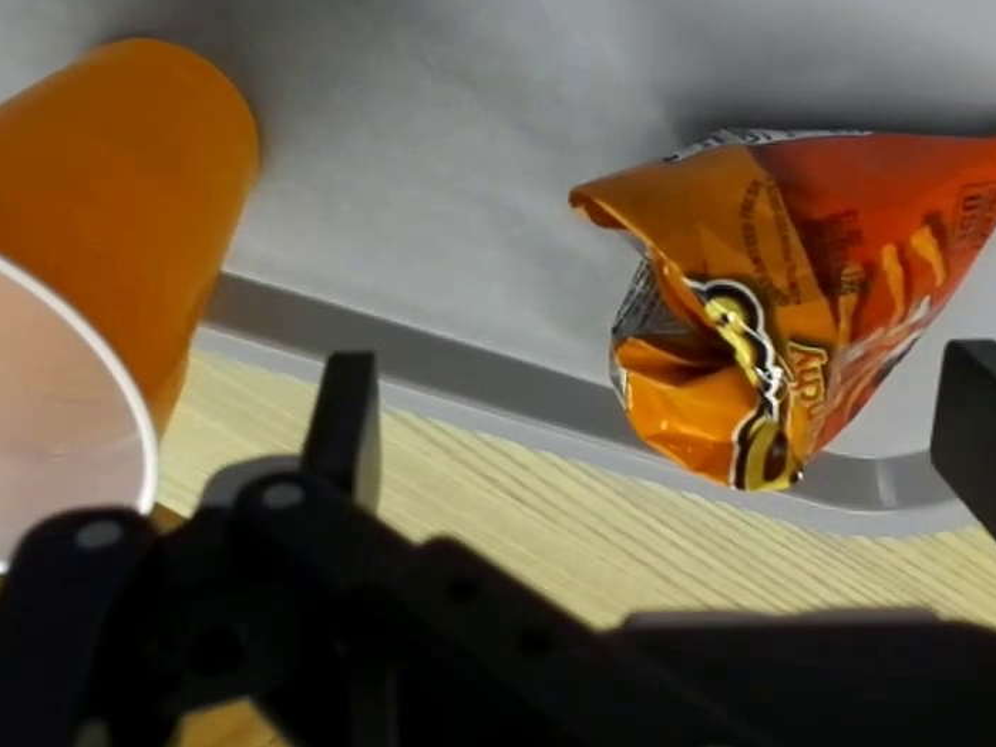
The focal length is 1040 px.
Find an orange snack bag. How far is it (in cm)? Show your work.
Position in the image: (811, 229)
Endpoints: (810, 131), (817, 451)
Apparent size = sqrt((817 - 810)**2 + (451 - 131)**2) = 320 px
Physical size ~ 7.4 cm
Depth = focal length * physical size / apparent size = 1040 * 7.4 / 320 = 24.1 cm
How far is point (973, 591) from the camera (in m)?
0.354
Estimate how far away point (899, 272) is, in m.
0.231
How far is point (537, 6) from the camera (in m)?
0.259
